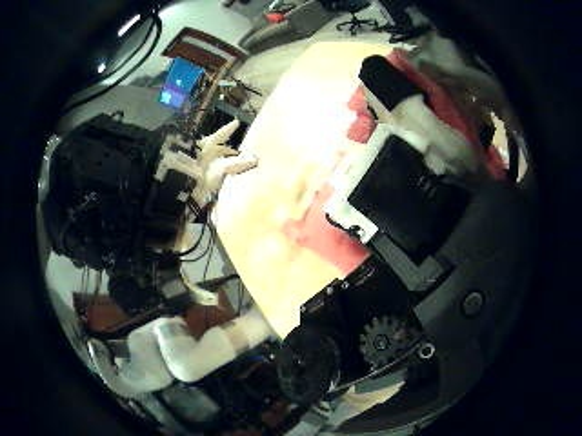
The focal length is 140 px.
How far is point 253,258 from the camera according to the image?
341 millimetres

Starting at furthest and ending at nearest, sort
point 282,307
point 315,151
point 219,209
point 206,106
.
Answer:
1. point 206,106
2. point 219,209
3. point 282,307
4. point 315,151

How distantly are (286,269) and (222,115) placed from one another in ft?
6.292

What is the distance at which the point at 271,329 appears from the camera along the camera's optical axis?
30.6 centimetres

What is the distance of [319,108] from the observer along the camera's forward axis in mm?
238

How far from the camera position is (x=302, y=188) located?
258mm

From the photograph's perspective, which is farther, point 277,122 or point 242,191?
point 242,191

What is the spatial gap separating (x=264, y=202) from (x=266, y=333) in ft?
1.143

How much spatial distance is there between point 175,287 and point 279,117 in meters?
0.399

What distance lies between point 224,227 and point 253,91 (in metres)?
1.503

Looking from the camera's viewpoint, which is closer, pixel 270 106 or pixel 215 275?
pixel 270 106

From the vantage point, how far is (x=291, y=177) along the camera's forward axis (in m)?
0.274

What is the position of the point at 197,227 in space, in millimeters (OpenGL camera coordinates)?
(-1292, -198, -1774)

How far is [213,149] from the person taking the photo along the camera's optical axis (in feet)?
0.352

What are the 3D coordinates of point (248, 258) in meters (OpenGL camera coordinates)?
(-0.103, -0.121, -0.355)

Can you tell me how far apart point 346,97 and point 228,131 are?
0.248m

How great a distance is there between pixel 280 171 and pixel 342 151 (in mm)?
137

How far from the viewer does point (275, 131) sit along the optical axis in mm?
312

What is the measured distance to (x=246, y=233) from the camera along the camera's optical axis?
362 millimetres

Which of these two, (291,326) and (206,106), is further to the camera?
(206,106)

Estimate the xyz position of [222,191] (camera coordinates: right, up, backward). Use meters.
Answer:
(-0.227, 0.082, -0.461)

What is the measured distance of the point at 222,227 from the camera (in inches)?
17.68

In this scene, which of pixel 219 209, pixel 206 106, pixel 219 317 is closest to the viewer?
pixel 219 209
